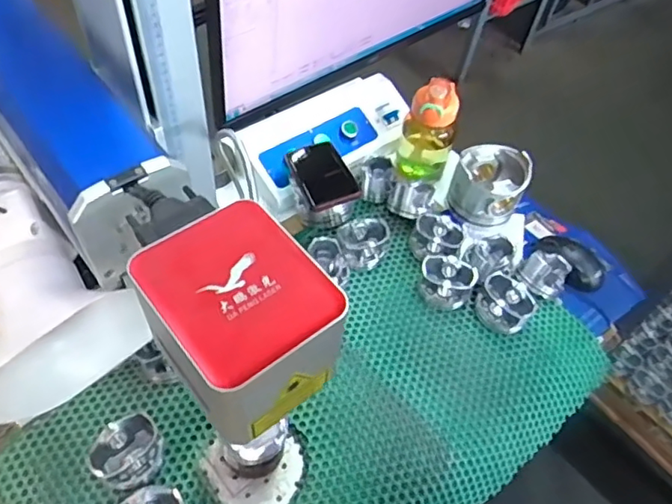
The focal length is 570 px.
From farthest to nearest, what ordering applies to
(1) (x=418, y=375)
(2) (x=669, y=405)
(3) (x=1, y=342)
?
1. (2) (x=669, y=405)
2. (1) (x=418, y=375)
3. (3) (x=1, y=342)

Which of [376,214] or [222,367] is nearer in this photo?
[222,367]

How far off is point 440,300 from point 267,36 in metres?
0.423

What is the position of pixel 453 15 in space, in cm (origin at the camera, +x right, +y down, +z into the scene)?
(17.8, -36.1, 86.1)

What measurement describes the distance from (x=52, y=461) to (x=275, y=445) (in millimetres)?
256

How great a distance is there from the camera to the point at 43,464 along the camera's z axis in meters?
0.632

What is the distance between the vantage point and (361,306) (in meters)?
0.801

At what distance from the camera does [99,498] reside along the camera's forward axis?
61.7cm

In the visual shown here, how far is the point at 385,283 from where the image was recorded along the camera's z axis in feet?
2.725

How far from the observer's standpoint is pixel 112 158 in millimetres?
449

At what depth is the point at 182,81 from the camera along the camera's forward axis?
0.585m

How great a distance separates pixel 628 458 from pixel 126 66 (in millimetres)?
1463

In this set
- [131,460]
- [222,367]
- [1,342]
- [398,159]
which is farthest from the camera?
[398,159]

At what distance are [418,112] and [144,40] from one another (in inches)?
18.36

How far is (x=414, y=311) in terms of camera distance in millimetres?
808

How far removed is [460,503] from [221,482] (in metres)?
0.283

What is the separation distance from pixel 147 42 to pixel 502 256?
1.862 ft

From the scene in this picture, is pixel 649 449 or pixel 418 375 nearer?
pixel 418 375

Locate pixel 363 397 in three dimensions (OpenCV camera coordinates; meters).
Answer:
(0.034, 0.183, 0.712)

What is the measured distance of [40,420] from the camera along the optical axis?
0.671 metres

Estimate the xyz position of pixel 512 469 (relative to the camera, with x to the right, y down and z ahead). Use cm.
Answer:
(22.4, 27.7, 71.7)

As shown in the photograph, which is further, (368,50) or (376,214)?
(376,214)

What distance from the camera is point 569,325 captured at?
2.717 feet
